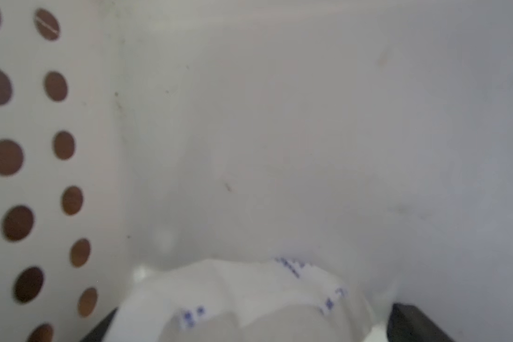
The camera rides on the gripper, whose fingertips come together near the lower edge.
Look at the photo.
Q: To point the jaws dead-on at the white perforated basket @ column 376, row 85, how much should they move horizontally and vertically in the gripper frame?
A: right 3.1 cm, then up 6.2 cm
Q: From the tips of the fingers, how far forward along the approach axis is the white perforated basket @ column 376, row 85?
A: approximately 2.6 cm
